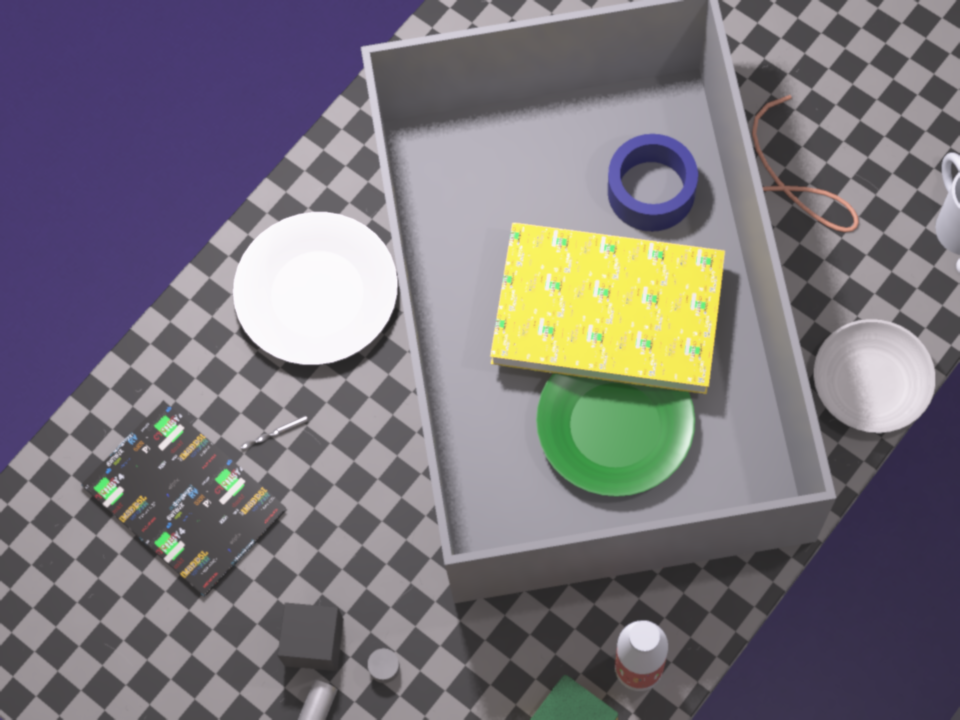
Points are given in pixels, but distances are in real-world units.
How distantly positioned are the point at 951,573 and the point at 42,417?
149.2cm

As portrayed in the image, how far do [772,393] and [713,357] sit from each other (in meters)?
0.078

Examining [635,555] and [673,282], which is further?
[673,282]

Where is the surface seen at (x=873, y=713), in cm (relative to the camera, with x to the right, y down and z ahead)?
(60.4, 54.3, 295.6)

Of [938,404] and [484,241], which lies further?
[938,404]

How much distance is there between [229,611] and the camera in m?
2.100

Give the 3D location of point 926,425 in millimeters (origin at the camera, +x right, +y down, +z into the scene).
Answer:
(722, 106, 3112)

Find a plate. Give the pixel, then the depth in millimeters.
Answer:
(613, 432), 2145 millimeters

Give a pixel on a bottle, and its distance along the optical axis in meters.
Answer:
(641, 655), 1.928 meters

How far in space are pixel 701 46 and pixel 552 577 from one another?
65.6cm

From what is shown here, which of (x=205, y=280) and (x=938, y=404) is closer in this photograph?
(x=205, y=280)

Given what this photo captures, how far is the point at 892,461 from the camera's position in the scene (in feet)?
10.150

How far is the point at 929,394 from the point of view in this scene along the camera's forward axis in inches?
83.46

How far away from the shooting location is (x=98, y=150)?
10.988ft

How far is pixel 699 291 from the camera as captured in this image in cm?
215.6

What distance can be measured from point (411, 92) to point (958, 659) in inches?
53.07

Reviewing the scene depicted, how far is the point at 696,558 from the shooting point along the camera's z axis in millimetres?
2082

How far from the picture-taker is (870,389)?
7.064 ft

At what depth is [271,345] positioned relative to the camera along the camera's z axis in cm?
218.5
